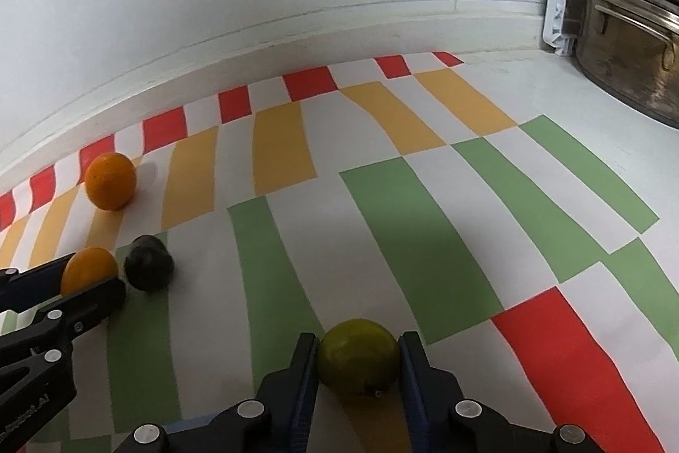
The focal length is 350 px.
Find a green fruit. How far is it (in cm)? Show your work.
Position in the image: (359, 355)
Opposite edges: (358, 318), (358, 397)
Size in pixels = 397 - 318 = 79 px
Real size ~ 2.5 cm
Distance from the camera = focal length * real size / size in pixels = 350 * 2.5 / 79 = 11.1 cm
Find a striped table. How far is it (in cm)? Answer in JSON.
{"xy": [411, 227], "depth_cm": 17.2}
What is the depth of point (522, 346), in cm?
12.6
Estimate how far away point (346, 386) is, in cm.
10.4
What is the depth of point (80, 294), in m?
0.118
